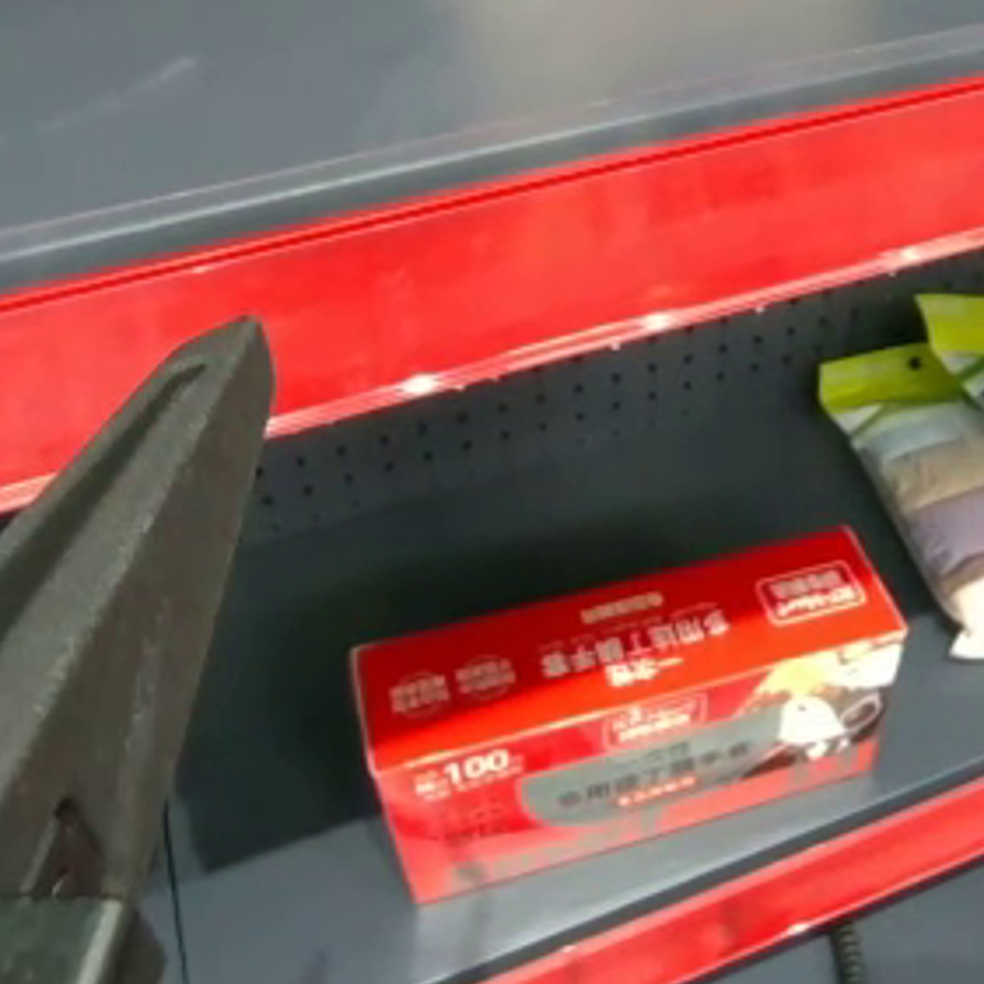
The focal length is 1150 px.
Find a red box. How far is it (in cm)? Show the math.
Location: (632, 705)
Edge pixels: (374, 781), (906, 629)
Apparent span = sqrt((906 - 374)^2 + (781 - 629)^2) = 553 px
True span ≈ 24.3 cm
Depth = focal length * true span / apparent span = 1150 * 24.3 / 553 = 50.5 cm
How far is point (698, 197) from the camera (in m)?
0.258
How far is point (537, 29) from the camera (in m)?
0.287
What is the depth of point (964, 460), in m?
0.711
